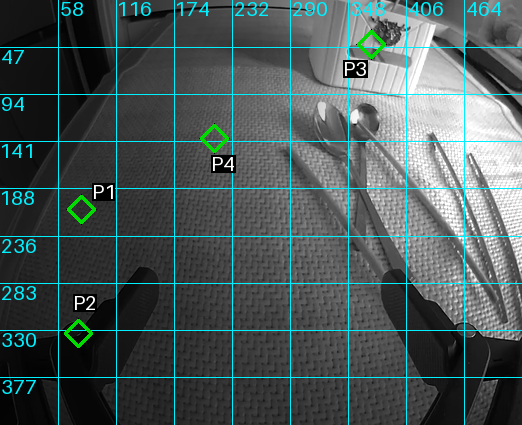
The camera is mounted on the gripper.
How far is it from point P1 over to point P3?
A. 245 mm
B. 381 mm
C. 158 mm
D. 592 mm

B

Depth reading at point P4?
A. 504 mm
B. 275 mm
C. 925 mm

B

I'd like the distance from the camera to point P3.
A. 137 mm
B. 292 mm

B

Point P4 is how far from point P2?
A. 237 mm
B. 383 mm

A

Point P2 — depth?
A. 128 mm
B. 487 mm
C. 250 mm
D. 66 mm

D

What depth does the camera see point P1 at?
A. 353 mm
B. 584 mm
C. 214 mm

C

